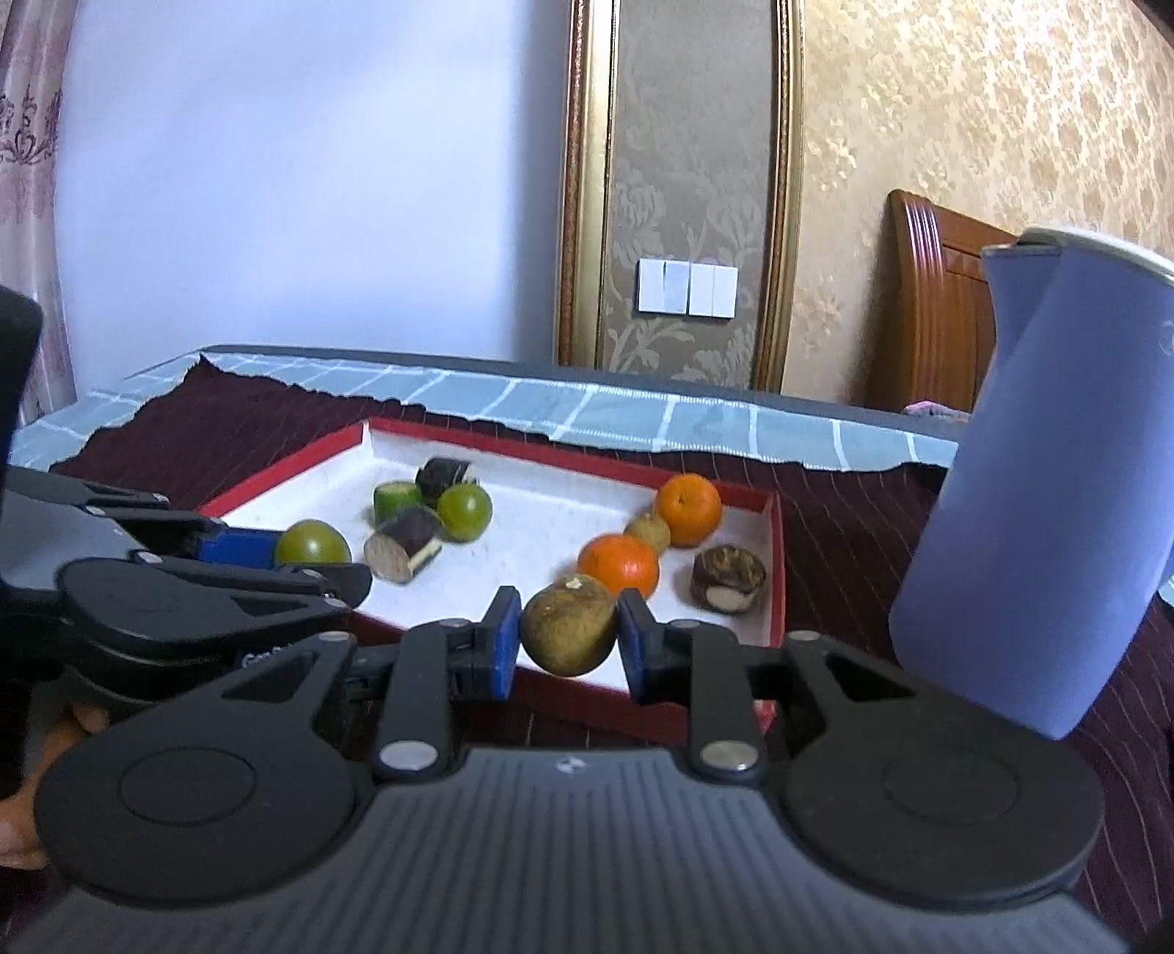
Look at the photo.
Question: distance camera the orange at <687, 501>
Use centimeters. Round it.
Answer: 32

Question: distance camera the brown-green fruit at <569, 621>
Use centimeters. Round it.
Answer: 13

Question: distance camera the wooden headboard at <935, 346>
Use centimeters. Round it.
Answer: 85

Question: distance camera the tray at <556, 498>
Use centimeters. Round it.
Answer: 38

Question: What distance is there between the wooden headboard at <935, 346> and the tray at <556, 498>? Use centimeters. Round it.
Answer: 88

